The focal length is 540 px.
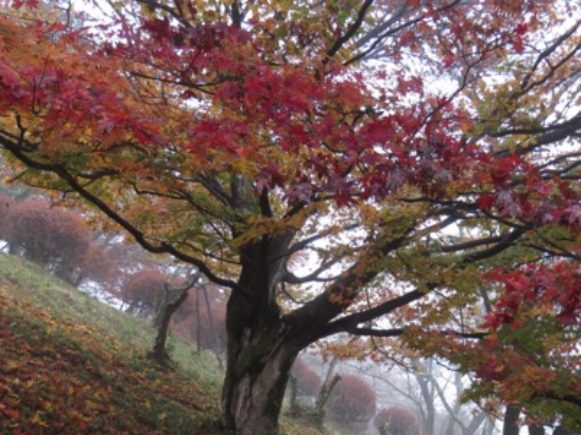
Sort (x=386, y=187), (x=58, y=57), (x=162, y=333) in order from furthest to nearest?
1. (x=162, y=333)
2. (x=58, y=57)
3. (x=386, y=187)

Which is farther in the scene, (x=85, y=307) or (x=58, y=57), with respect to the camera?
(x=85, y=307)

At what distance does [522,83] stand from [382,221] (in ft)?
7.61

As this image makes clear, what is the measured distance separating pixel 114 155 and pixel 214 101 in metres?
1.16

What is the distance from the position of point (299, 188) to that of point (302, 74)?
1.23m

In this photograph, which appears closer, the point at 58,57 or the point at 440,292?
the point at 58,57

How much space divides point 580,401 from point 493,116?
3360mm

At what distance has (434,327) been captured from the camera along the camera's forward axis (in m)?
7.84

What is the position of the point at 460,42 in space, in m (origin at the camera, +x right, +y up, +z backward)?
(2.11, 2.15, -6.59)

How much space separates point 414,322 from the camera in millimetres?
7759

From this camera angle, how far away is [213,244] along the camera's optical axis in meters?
7.92

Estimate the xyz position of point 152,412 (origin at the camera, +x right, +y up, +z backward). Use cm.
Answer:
(-195, -287, -824)

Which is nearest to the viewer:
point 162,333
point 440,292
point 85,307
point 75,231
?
point 440,292

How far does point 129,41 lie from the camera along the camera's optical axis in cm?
583

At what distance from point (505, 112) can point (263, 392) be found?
17.1 feet

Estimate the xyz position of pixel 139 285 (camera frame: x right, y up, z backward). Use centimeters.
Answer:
(-583, -282, -2318)

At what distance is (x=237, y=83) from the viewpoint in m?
5.10

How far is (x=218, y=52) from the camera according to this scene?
16.8ft

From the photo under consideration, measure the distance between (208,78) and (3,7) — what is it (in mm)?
2309

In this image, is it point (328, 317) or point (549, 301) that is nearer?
point (549, 301)

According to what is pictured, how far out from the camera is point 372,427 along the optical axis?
34.4 metres

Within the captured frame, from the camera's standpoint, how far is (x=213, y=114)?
233 inches

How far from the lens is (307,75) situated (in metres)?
4.97
